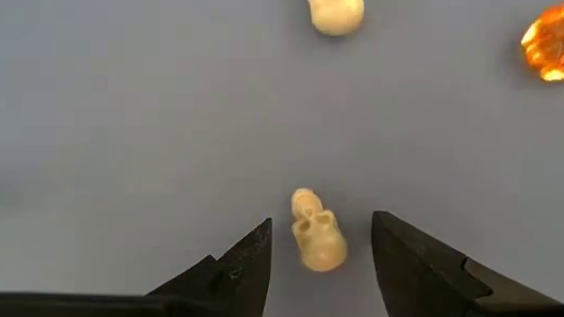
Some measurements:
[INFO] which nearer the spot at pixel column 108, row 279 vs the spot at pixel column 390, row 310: The spot at pixel column 390, row 310.
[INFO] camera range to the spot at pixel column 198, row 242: 109 mm.
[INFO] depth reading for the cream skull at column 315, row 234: 97 mm.
